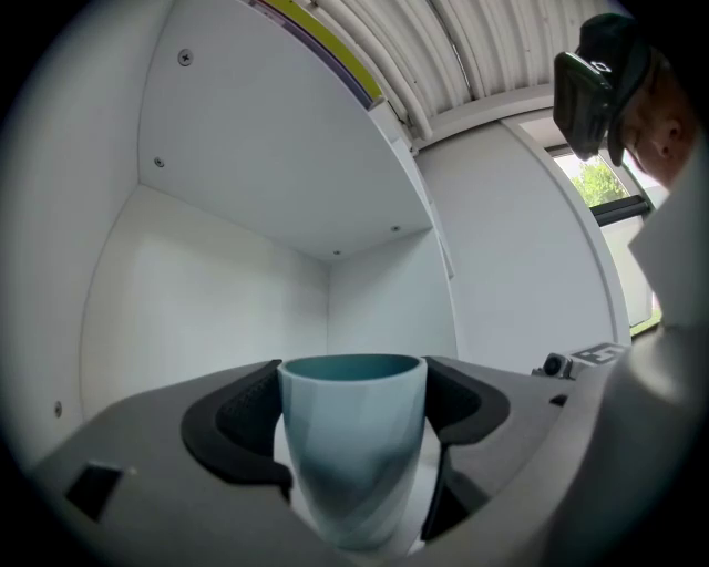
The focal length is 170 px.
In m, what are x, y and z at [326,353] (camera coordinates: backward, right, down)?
(-0.323, -0.057, 0.147)

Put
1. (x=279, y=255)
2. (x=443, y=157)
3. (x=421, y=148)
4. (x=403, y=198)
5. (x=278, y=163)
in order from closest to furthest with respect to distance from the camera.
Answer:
(x=278, y=163), (x=403, y=198), (x=279, y=255), (x=443, y=157), (x=421, y=148)

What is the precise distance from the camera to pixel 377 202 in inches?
8.05

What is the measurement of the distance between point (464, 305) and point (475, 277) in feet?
0.484

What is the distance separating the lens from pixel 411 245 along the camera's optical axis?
0.269 metres

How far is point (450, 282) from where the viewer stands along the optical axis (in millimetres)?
464

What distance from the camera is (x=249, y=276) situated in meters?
0.230

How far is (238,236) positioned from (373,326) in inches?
10.27

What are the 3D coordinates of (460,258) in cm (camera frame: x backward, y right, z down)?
(-77.9, 54.8, -12.1)

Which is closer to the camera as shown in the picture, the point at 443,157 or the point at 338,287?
the point at 338,287

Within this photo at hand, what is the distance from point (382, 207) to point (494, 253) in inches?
31.56

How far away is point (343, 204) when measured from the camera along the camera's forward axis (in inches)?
8.16

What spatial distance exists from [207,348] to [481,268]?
3.226 feet

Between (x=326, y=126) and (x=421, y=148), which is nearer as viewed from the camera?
(x=326, y=126)

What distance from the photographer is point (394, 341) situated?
24.7 centimetres

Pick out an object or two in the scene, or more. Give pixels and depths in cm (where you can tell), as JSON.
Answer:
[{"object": "white shelf", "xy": [244, 298], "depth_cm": 21.8}, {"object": "tall window", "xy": [608, 178]}]

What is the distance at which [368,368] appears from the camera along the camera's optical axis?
100mm

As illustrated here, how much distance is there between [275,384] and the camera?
0.070 m
